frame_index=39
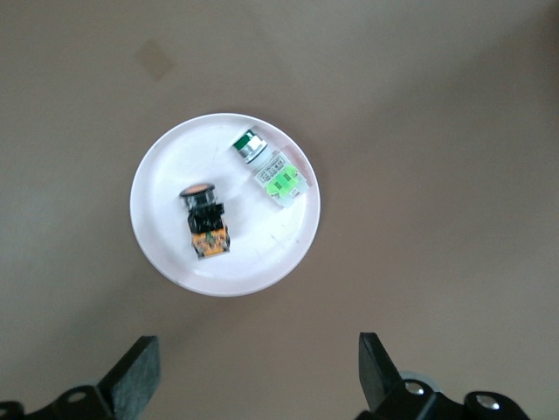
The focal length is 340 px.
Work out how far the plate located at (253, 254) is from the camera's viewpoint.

About 14.5 in.

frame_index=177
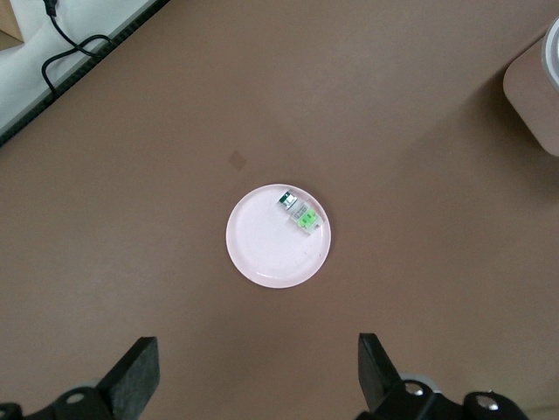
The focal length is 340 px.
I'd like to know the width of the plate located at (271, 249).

About 7.3 in.

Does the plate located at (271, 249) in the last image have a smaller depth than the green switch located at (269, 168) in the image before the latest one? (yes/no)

No.

